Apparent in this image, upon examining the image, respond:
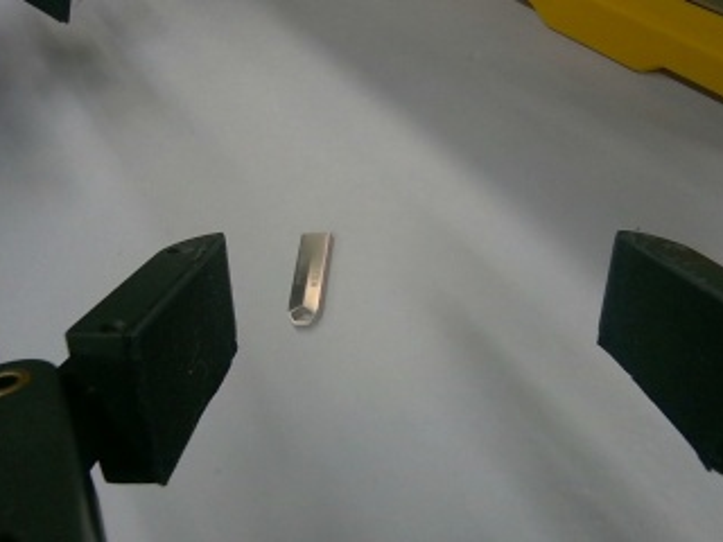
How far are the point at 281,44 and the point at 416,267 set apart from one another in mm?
156

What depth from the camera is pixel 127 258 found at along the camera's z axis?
0.735ft

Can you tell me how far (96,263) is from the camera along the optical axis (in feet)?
0.749

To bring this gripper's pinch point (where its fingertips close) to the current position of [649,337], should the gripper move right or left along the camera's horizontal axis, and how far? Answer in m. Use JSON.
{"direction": "right", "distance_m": 0.039}

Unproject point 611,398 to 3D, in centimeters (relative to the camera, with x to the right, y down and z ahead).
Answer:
(7.4, 3.8, 14.2)

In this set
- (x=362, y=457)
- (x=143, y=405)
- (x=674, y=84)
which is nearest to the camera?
(x=143, y=405)

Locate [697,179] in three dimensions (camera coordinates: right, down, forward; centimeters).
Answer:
(11.6, -3.2, 16.4)

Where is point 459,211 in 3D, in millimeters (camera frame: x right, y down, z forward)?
(37, -23, 185)

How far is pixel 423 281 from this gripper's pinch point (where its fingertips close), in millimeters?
65

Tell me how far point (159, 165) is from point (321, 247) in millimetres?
106

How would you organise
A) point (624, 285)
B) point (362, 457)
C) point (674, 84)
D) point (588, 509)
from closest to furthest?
point (624, 285) < point (588, 509) < point (362, 457) < point (674, 84)

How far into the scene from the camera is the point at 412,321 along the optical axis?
6.72 inches

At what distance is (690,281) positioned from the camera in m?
0.077

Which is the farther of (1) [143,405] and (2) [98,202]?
(2) [98,202]

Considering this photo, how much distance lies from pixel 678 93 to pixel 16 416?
219mm

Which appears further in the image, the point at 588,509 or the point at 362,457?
the point at 362,457

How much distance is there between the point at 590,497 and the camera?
5.22 inches

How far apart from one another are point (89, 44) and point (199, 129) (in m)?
0.135

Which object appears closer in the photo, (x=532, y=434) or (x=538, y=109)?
(x=532, y=434)

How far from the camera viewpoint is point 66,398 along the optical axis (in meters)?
0.068

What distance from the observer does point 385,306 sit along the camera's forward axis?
176 millimetres

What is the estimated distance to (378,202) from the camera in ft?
0.647

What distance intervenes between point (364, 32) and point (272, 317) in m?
0.152

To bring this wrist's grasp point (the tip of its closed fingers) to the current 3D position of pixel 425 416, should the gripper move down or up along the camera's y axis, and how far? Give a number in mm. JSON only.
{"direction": "down", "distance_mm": 38}

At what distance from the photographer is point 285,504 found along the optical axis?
0.156 meters

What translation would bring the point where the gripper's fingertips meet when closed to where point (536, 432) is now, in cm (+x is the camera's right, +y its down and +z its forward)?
(3.9, 4.0, 3.2)

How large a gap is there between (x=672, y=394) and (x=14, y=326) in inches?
9.98
